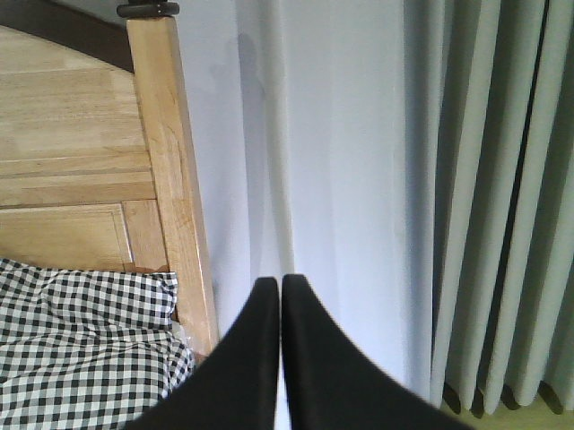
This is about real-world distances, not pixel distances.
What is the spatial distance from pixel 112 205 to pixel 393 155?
513 mm

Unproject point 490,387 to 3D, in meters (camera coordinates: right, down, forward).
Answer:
(0.531, 0.481, 1.131)

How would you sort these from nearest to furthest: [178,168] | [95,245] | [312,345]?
[312,345], [178,168], [95,245]

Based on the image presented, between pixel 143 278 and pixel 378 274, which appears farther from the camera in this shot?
pixel 378 274

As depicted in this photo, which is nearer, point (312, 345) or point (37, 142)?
point (312, 345)

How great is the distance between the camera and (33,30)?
0.681 m

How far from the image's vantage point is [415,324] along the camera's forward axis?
41.73 inches

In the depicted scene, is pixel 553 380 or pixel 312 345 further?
pixel 553 380

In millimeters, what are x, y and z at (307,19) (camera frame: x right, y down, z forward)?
(49, -298, 754)

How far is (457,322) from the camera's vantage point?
1119 millimetres

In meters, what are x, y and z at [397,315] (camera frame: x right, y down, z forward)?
(0.243, 0.244, 0.911)

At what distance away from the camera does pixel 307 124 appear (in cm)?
80.5

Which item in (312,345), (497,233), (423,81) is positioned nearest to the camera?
(312,345)

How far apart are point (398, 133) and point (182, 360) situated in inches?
21.85

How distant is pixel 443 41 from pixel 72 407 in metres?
0.857

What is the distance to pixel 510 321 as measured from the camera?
1.052 m

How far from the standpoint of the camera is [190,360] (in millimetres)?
799

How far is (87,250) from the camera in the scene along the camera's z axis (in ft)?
2.661

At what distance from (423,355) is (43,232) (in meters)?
0.884

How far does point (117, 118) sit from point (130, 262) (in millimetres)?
266

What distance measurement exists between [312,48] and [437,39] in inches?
9.48

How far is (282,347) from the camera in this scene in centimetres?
10.4

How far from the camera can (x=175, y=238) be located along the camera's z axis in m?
0.784
